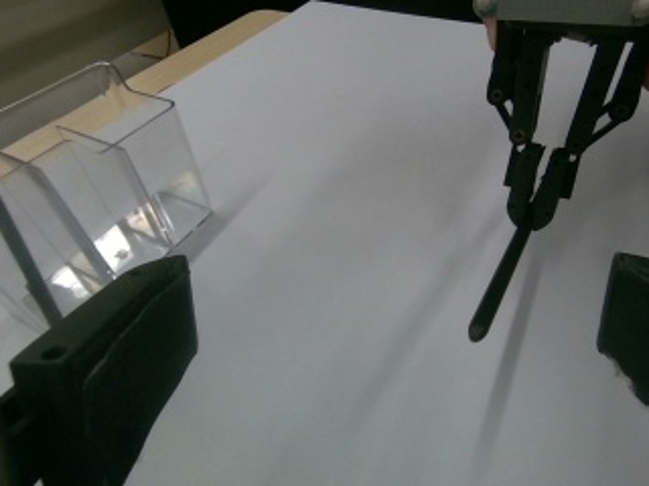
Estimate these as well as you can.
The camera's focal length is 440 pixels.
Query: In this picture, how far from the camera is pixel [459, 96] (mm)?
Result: Approximately 404 millimetres.
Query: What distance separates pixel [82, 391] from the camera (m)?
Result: Close to 0.060 metres.
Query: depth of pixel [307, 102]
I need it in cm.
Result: It's roughly 41.9 centimetres from the lens.
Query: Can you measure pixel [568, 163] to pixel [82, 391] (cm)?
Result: Somewhere around 21.9 centimetres.
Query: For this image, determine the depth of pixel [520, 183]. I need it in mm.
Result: The depth is 219 millimetres.
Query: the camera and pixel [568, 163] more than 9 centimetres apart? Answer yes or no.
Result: yes
